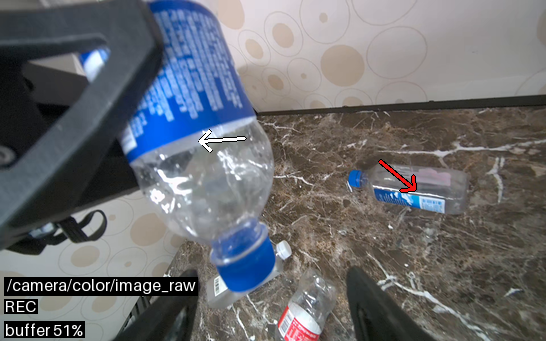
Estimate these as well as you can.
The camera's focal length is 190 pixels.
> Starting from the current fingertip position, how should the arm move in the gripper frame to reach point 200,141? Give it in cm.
2.6 cm left, 6.4 cm up, 0.7 cm forward
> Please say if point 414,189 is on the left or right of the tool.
Right
